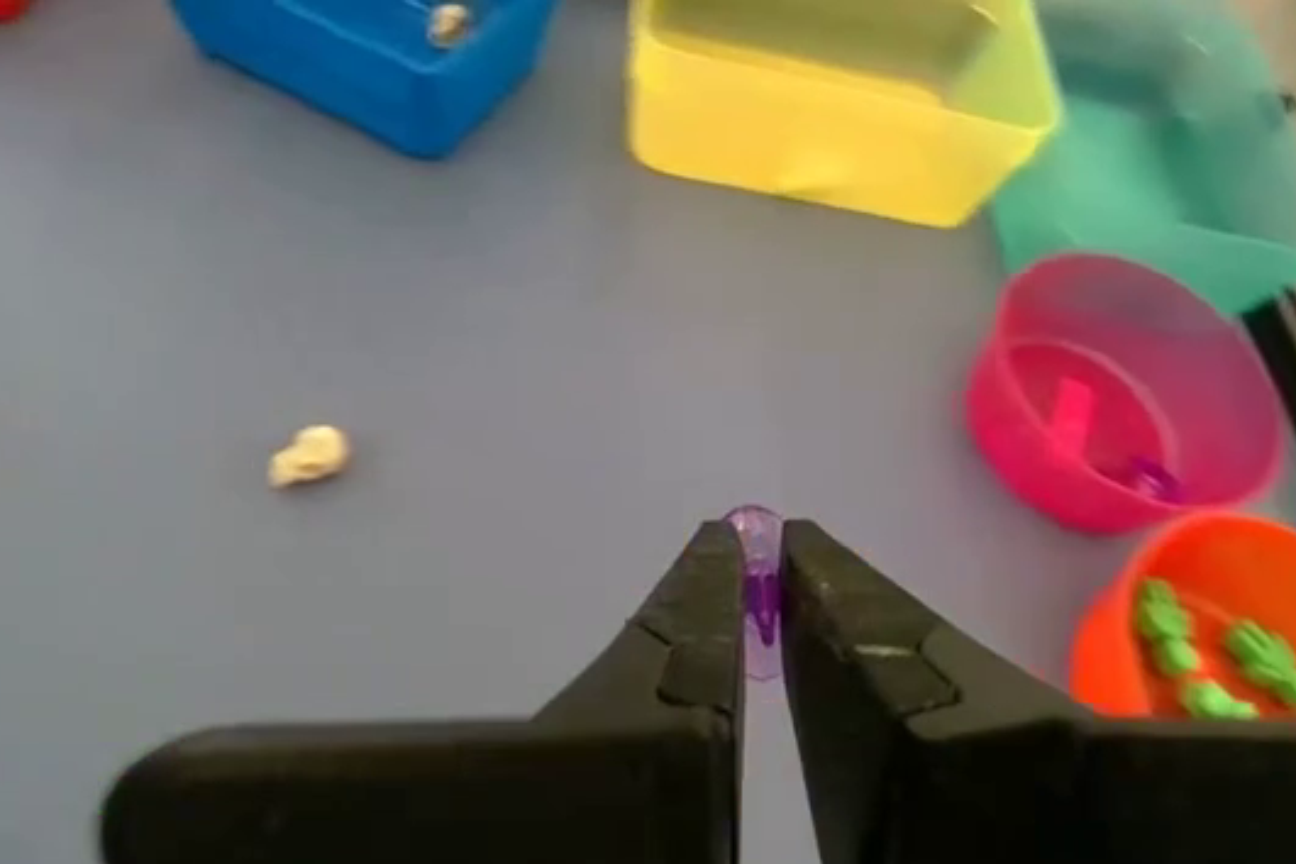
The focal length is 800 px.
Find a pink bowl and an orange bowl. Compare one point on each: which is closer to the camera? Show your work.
Pink bowl: at (1126, 418), depth ≈ 34.3 cm
Orange bowl: at (1245, 569), depth ≈ 28.6 cm
Compare the depths: 28.6 < 34.3
Closer to the camera: orange bowl
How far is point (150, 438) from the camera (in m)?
0.26
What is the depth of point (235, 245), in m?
0.30
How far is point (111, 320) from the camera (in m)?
0.28
